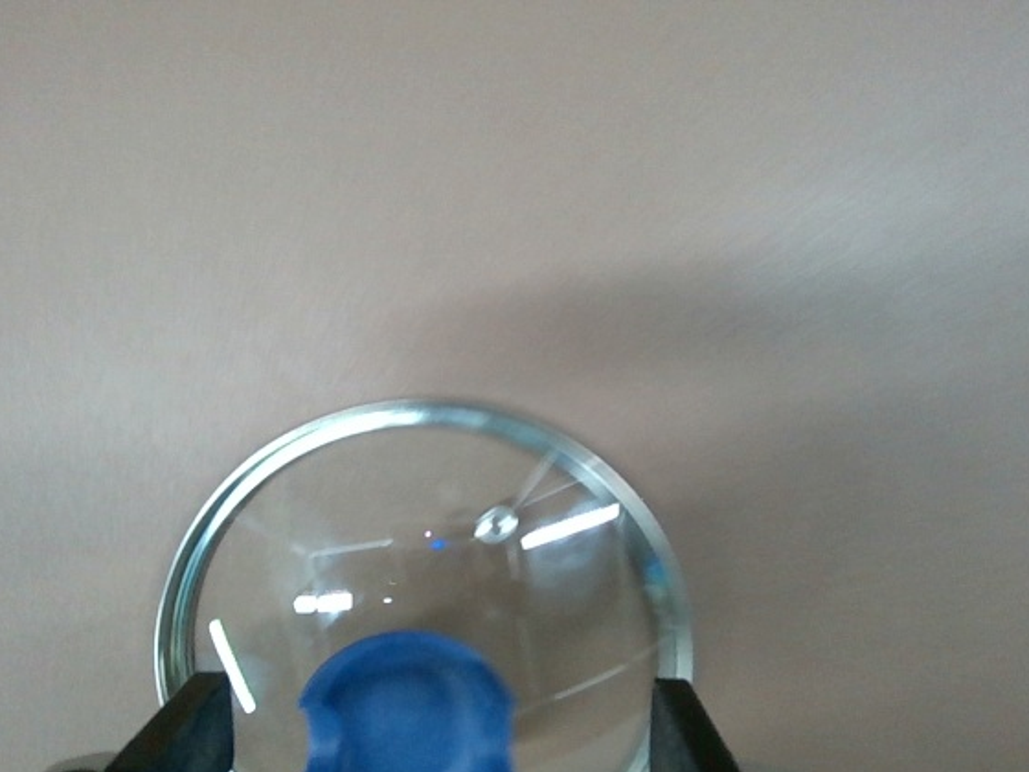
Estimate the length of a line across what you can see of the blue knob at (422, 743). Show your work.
Real size: about 5.2 cm
Endpoints: (307, 743), (511, 743)
Apparent size = 511 - 307 = 204 px
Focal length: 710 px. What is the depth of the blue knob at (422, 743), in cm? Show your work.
Depth = focal length * real size / apparent size = 710 * 5.2 / 204 = 18.1 cm
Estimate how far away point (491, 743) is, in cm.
18.0
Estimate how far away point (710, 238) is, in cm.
22.2
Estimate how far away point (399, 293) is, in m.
0.223
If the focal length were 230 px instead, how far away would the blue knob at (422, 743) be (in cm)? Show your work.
Depth = focal length * real size / apparent size = 230 * 5.2 / 204 = 5.9 cm
